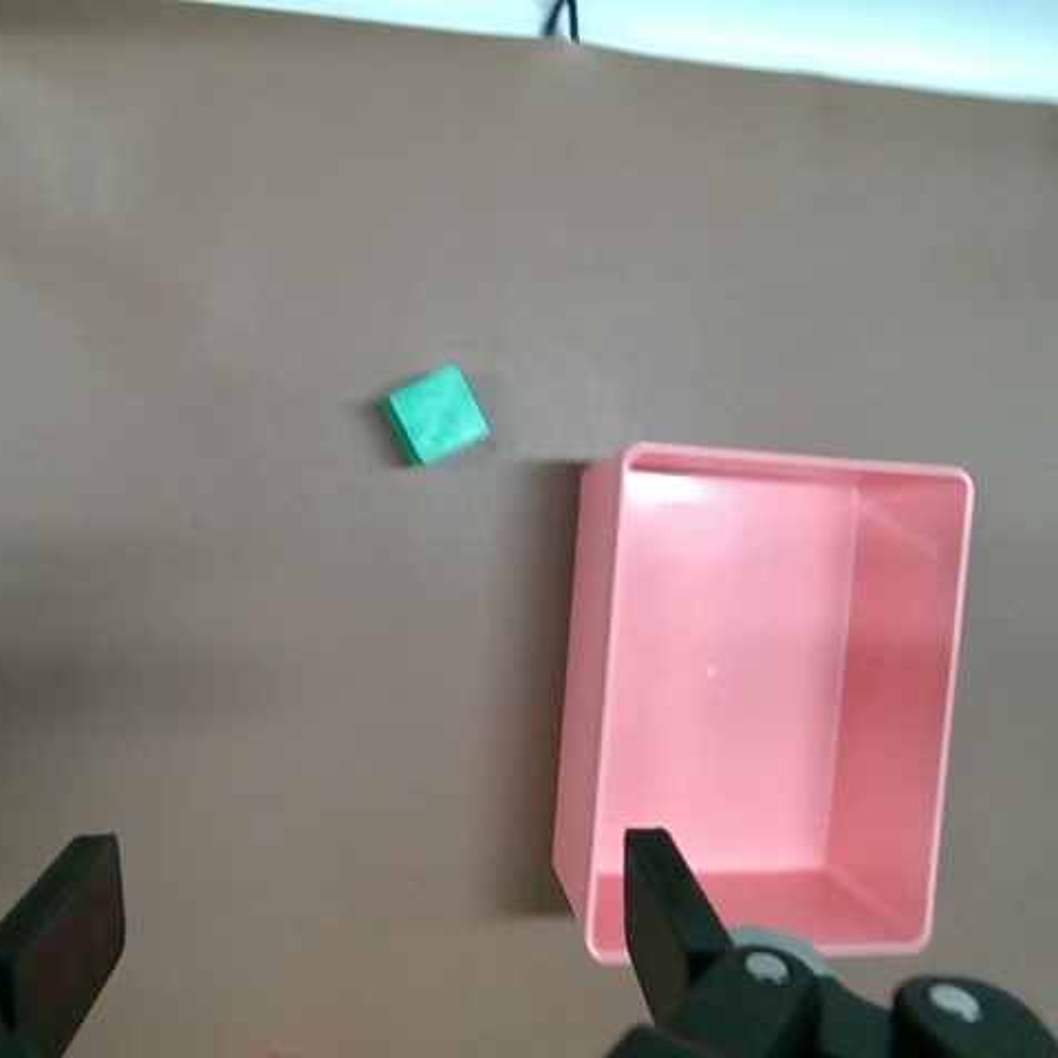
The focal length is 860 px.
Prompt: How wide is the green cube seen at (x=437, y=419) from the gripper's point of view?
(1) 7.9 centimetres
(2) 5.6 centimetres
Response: 2

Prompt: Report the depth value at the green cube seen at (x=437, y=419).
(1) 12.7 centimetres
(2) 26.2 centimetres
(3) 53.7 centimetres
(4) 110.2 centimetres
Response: 3

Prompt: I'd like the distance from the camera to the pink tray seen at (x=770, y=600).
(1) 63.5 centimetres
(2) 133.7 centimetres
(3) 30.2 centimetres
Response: 1

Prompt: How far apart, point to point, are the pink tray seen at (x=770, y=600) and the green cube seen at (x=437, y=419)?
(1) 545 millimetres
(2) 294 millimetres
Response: 2

